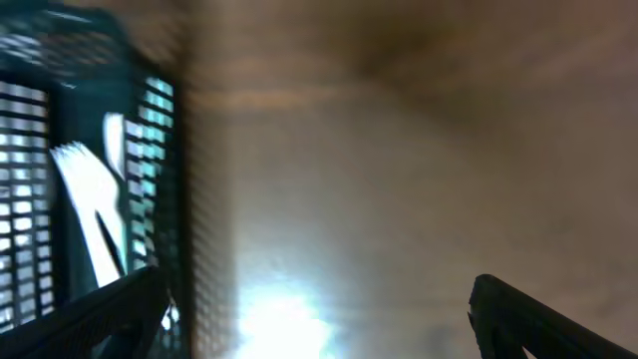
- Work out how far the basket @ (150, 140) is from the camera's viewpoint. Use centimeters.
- ~25.1 cm
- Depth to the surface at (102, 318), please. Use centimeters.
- ~7.0 cm
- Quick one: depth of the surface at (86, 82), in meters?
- ~0.265 m
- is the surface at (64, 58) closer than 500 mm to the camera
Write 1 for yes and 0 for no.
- 1
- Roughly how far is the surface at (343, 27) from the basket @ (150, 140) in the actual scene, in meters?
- ~0.175 m
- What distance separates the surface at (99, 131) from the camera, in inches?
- ~10.5 in
